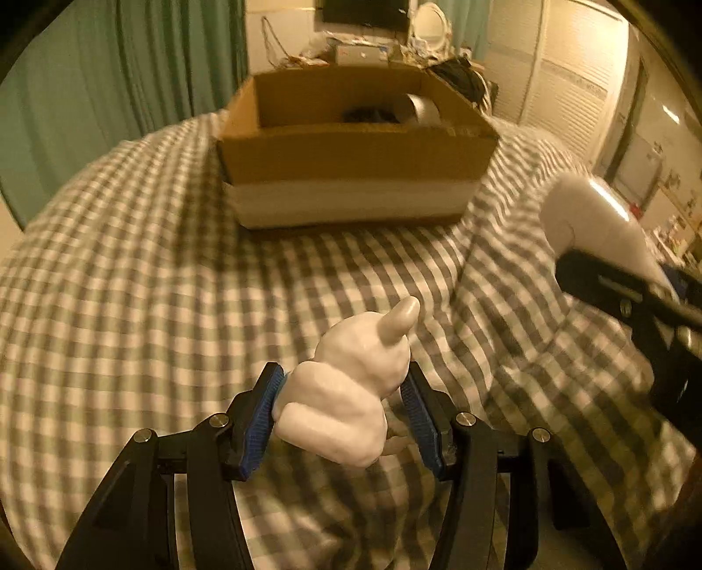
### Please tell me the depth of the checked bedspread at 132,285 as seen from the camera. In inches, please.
In camera coordinates, the checked bedspread at 132,285 has a depth of 5.8 inches.

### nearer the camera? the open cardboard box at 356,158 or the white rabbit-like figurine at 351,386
Of the white rabbit-like figurine at 351,386 and the open cardboard box at 356,158, the one nearer the lens is the white rabbit-like figurine.

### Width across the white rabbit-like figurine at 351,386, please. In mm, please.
In reality, the white rabbit-like figurine at 351,386 is 36 millimetres wide.

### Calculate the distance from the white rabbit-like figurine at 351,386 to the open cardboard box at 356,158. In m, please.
Between the white rabbit-like figurine at 351,386 and the open cardboard box at 356,158, the distance is 0.149 metres.

